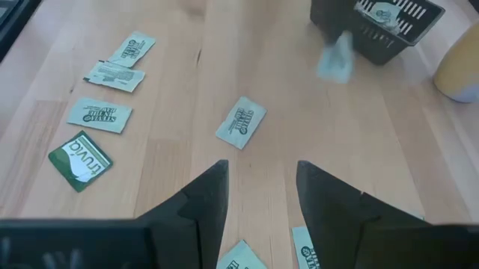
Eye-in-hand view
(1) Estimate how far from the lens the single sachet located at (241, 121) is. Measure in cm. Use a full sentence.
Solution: From the viewpoint of this photo, the single sachet located at (241, 121) is 27.5 cm away.
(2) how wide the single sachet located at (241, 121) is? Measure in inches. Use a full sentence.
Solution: For the single sachet located at (241, 121), the width is 1.4 in.
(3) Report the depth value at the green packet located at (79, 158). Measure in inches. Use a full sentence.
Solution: The green packet located at (79, 158) has a depth from the camera of 9.2 in.
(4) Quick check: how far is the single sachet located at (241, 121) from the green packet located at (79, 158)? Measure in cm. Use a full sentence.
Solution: The distance from the single sachet located at (241, 121) to the green packet located at (79, 158) is 16.7 cm.
